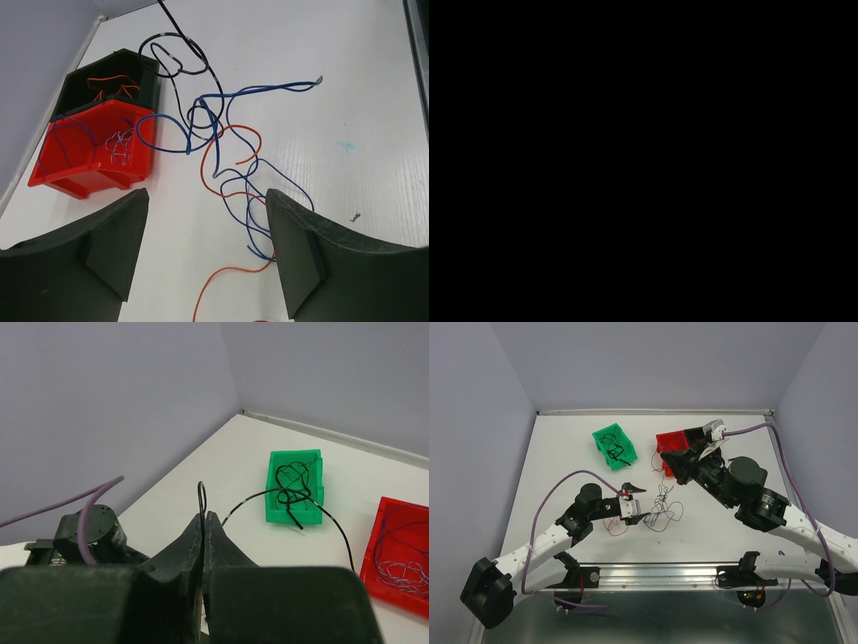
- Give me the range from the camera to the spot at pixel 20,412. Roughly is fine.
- 542 mm
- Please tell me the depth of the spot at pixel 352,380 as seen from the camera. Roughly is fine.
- 638 mm
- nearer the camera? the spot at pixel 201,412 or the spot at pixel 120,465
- the spot at pixel 120,465
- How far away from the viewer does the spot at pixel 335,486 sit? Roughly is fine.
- 646 mm
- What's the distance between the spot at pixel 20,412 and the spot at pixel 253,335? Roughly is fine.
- 615 mm
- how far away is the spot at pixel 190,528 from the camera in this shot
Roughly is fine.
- 116 mm
